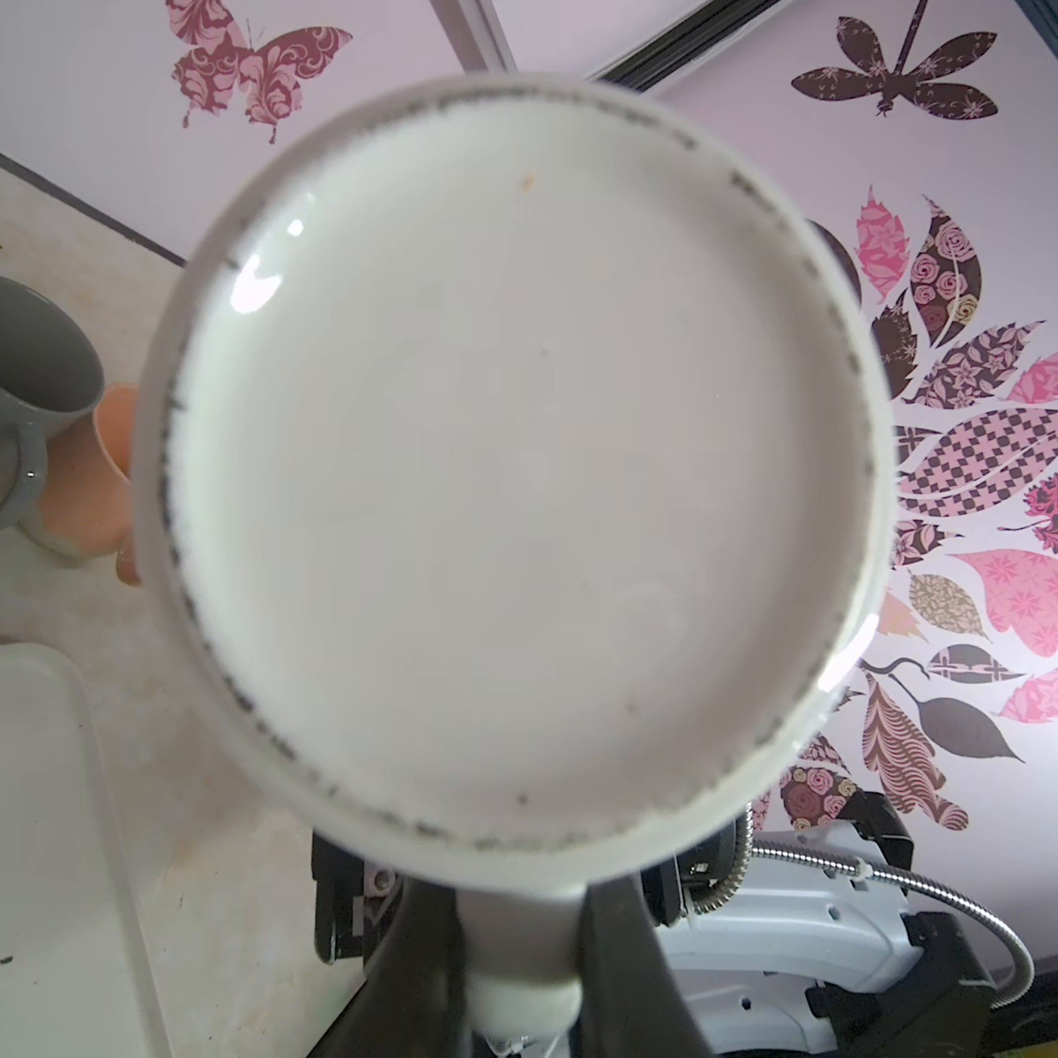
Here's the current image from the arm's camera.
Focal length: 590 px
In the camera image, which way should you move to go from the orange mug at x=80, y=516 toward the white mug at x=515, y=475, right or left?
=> right
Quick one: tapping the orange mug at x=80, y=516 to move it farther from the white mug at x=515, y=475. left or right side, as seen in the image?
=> right
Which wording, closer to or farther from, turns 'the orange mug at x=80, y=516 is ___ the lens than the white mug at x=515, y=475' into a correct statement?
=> farther from
